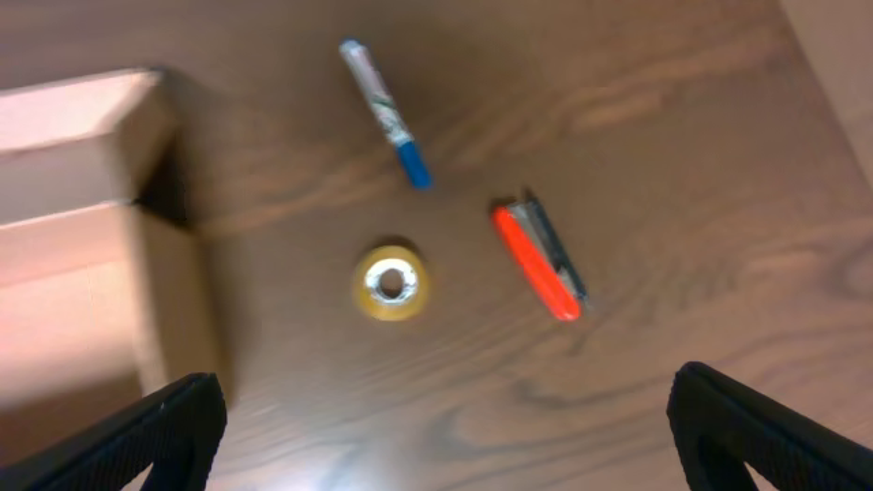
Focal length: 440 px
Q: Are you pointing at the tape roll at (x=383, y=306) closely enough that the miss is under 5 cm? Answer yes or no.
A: no
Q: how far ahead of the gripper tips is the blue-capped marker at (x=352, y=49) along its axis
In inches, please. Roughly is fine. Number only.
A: 13
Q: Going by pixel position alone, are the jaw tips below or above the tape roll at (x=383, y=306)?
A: below
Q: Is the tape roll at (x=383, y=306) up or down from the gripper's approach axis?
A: down
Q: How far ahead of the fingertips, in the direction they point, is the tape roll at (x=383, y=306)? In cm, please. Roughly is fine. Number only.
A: 21
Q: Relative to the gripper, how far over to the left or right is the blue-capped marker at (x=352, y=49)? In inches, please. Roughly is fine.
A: 3 to the left
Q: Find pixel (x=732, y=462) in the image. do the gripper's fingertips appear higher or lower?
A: higher
